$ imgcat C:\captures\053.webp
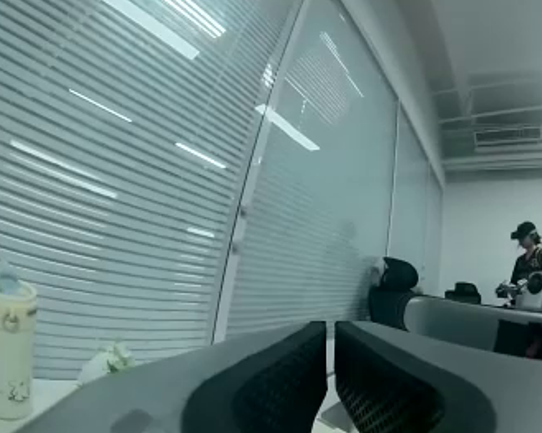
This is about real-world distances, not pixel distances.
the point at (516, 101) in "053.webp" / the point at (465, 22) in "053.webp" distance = 137.4 cm.
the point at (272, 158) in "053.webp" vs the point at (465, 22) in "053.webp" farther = The point at (465, 22) in "053.webp".
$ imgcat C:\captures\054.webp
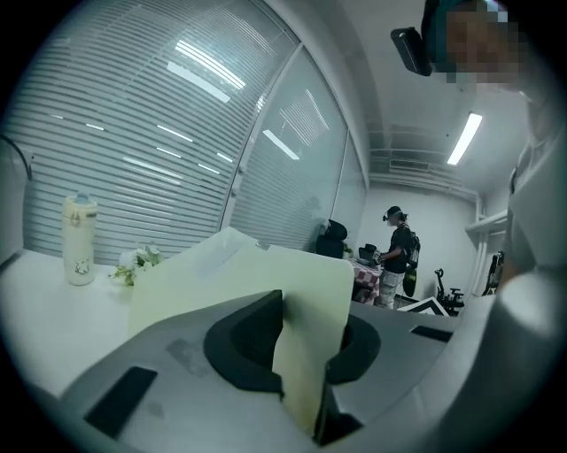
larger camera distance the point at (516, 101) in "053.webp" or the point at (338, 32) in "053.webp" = The point at (516, 101) in "053.webp".
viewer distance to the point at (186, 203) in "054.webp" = 39.1 cm.
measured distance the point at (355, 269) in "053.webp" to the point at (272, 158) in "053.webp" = 69.5 cm.
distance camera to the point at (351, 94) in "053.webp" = 108.6 cm.
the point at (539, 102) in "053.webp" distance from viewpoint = 173.7 cm.
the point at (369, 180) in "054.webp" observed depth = 303.0 cm.
